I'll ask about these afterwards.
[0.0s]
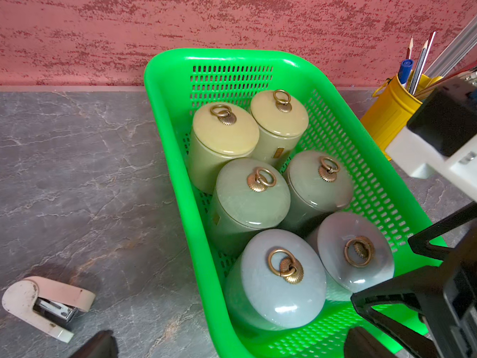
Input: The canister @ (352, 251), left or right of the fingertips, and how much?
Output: 11.7 cm to the right
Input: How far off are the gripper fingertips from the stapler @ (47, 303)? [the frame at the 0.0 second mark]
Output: ~21.2 cm
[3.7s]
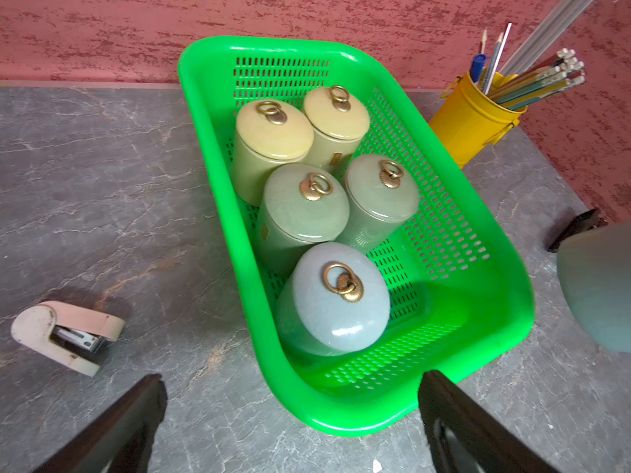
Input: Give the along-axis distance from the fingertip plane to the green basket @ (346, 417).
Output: ~3.4 cm
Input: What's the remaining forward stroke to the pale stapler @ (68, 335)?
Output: ~9.0 cm
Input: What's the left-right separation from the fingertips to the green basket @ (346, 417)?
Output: 3.3 cm to the right
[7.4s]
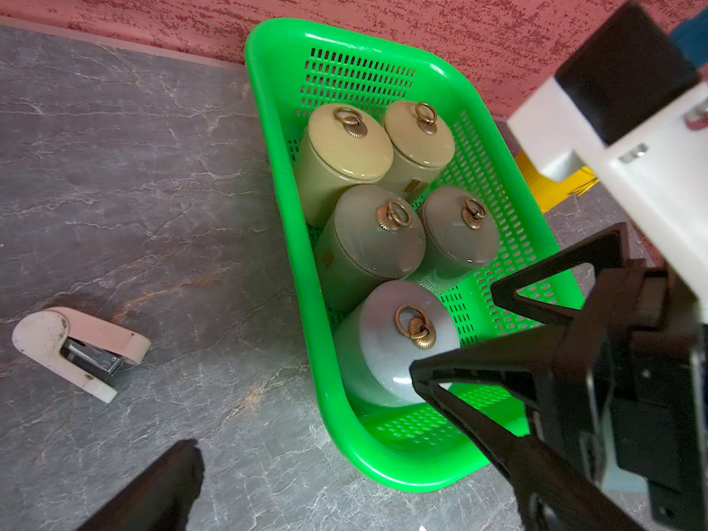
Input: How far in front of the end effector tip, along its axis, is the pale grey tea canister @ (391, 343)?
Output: ~10.6 cm
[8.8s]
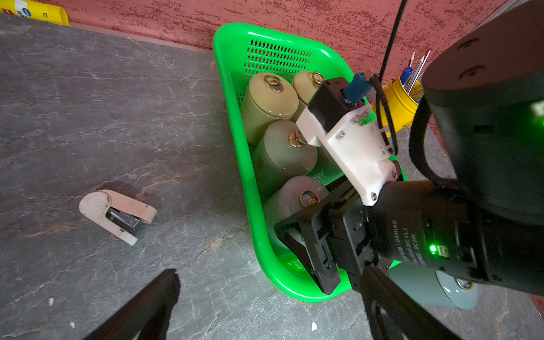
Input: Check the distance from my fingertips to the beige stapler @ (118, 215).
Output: ~20.6 cm
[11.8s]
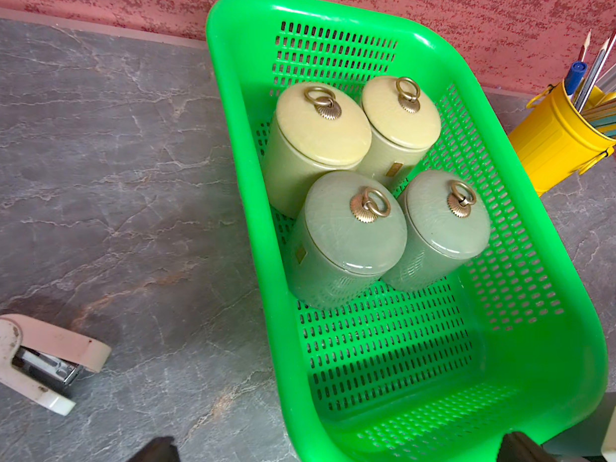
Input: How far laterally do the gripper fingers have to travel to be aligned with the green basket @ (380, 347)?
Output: 3.8 cm to the right
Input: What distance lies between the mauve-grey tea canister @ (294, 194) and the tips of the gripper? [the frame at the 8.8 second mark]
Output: ~13.2 cm
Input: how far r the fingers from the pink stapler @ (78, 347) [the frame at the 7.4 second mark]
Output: ~21.1 cm
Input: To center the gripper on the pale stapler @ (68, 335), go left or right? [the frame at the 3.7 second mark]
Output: Left
